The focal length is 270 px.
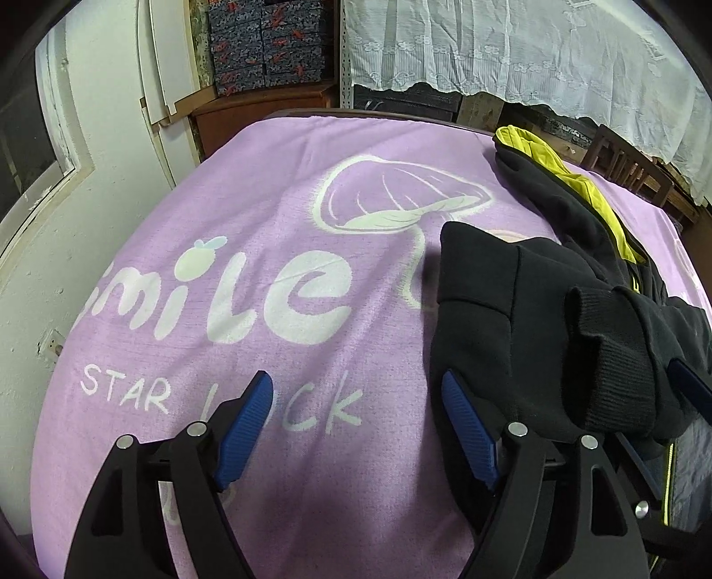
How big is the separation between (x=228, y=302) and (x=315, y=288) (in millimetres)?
51

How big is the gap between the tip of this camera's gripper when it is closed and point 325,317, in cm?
3.2

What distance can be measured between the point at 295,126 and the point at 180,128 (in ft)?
3.060

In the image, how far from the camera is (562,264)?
4.95 inches

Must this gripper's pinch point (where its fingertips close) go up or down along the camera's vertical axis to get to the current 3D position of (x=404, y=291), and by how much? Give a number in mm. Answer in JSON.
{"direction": "up", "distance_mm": 40}

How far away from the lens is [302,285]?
0.152 metres

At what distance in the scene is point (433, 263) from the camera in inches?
6.30

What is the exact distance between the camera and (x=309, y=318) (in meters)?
0.140

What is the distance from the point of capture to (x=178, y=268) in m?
0.157

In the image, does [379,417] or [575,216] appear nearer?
[379,417]

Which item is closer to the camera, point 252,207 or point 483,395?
point 483,395

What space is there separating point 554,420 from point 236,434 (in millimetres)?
126

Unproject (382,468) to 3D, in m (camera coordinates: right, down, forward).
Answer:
(0.010, 0.068, 0.097)

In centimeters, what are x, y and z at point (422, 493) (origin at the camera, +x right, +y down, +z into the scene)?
(2.7, 7.8, 9.0)

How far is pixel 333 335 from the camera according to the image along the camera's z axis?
13.2cm

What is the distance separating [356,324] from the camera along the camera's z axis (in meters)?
0.133

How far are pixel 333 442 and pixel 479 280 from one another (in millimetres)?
100

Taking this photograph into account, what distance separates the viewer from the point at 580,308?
4.19 inches

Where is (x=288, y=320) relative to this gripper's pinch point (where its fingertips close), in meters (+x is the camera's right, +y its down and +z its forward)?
(-0.036, -0.025, 0.008)

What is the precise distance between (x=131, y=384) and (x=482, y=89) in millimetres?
1032

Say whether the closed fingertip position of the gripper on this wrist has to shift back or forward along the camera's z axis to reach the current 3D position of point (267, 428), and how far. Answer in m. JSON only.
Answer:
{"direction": "back", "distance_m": 0.026}

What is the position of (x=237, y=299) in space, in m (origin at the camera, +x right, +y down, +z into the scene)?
(-0.068, -0.001, 0.145)

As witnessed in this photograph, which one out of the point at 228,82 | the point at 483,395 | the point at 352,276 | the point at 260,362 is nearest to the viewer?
the point at 483,395

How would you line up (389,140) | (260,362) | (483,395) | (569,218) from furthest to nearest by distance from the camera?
(389,140) > (569,218) > (260,362) > (483,395)

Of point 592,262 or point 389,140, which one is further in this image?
point 389,140

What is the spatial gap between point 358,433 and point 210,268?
5.21 inches

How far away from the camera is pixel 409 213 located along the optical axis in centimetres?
19.7
